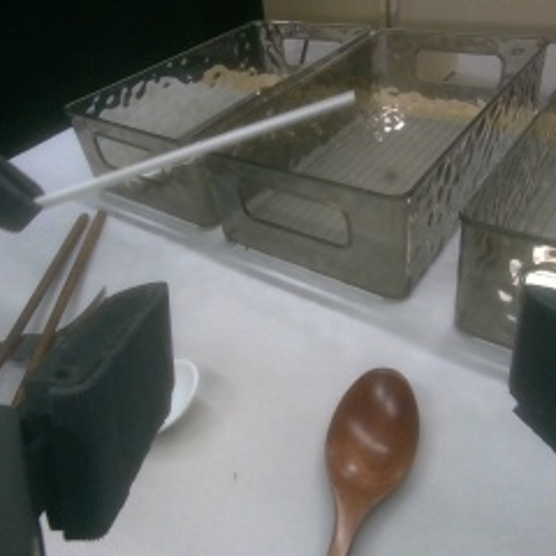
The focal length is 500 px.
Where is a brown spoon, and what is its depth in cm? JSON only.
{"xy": [374, 434], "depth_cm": 22.7}
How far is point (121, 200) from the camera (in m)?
0.45
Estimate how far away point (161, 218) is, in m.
0.41
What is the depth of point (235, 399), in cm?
27.1
